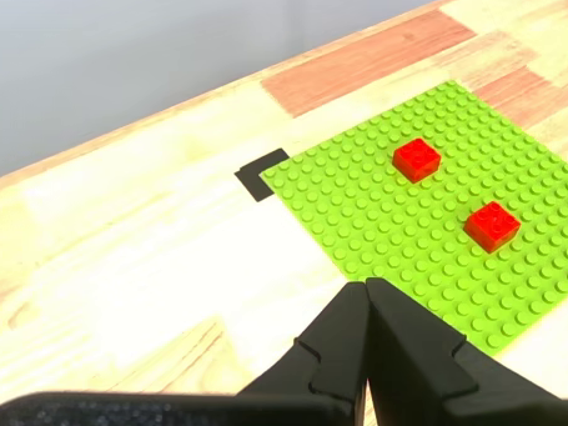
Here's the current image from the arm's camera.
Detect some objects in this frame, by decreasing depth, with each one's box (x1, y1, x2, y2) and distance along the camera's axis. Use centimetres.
red lego brick: [393, 139, 441, 182]; 45.7 cm
red lego brick: [464, 201, 521, 252]; 40.6 cm

